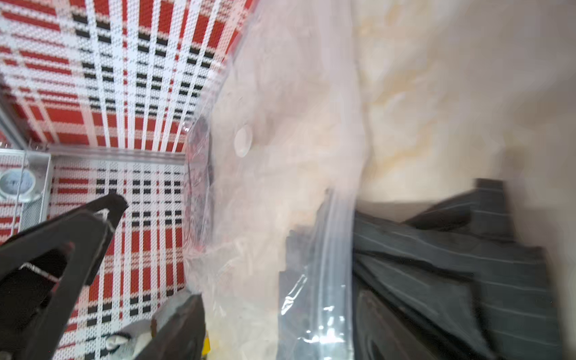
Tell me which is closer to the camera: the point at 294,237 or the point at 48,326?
the point at 48,326

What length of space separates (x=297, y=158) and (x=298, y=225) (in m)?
0.080

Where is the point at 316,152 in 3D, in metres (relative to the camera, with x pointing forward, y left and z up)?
(0.269, -0.033, 0.030)

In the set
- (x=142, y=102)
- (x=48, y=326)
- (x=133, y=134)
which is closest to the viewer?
(x=48, y=326)

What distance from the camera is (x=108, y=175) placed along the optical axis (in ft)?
2.471

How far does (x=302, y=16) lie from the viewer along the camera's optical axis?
0.301m

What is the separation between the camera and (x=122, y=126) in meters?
0.683

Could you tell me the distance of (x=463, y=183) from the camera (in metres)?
0.153

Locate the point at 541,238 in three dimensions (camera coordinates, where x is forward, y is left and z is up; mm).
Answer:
(125, -133, -29)

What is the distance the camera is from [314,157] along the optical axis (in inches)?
10.67

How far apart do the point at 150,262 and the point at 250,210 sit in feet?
1.853

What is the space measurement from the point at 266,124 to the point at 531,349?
33.8 cm

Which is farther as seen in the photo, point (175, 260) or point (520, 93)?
point (175, 260)

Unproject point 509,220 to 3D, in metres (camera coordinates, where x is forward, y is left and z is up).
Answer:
(0.128, -0.119, -0.020)

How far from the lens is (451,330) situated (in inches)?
5.29

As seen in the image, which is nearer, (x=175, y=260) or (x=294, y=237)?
(x=294, y=237)

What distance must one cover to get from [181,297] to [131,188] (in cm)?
41.2

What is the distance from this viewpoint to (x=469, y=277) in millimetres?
130

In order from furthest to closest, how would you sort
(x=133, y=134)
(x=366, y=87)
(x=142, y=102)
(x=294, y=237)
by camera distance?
1. (x=133, y=134)
2. (x=142, y=102)
3. (x=294, y=237)
4. (x=366, y=87)

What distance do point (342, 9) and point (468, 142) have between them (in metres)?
0.183

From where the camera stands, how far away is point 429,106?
173mm

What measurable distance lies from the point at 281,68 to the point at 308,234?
0.746 ft

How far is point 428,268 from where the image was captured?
153 mm
